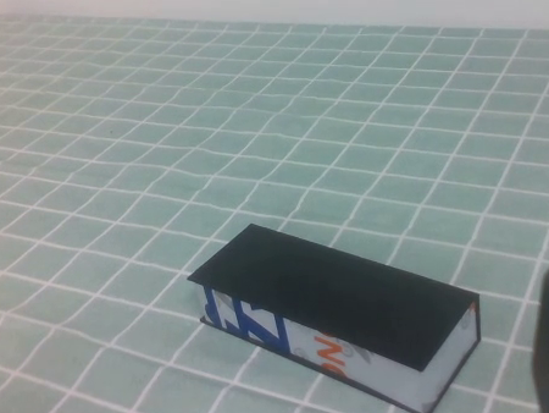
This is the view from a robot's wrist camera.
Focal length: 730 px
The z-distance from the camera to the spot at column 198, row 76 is 0.840 m.
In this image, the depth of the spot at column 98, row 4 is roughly 1.067 m.
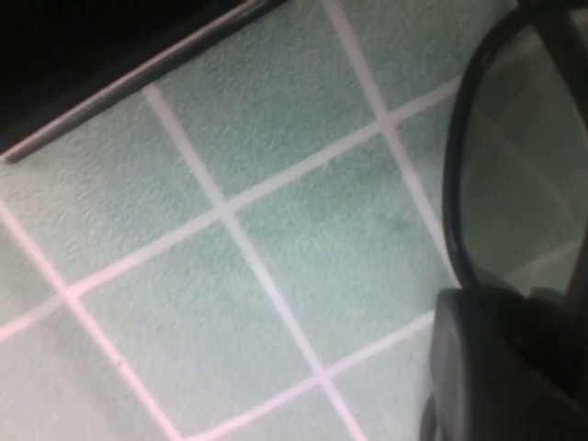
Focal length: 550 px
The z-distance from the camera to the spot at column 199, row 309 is 0.127 m.
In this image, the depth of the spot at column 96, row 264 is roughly 0.121 m.
